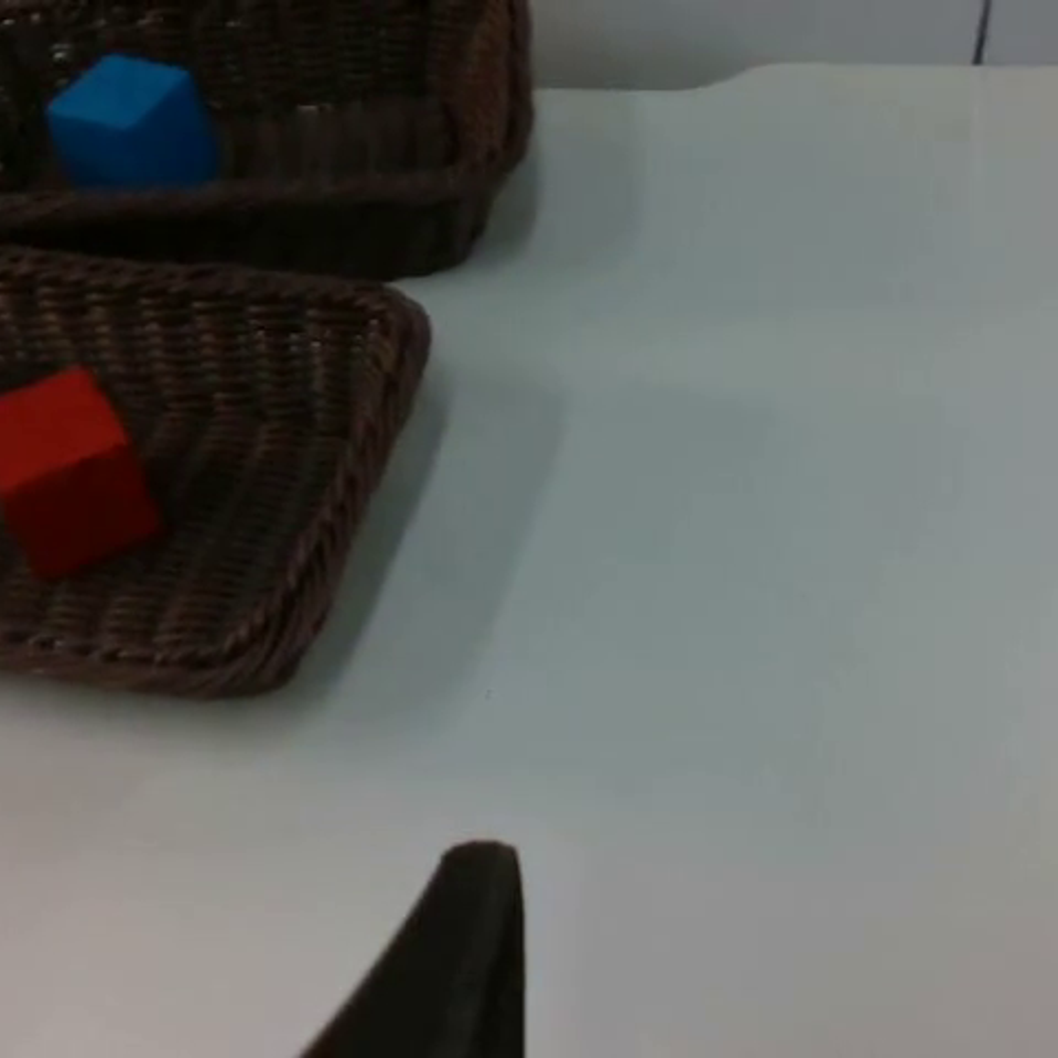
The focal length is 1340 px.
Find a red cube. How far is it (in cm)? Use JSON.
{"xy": [49, 441], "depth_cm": 48.4}
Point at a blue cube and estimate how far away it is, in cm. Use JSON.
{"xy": [128, 126], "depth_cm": 60.7}
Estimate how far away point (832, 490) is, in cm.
52.8
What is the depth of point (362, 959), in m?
0.415
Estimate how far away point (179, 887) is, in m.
0.436
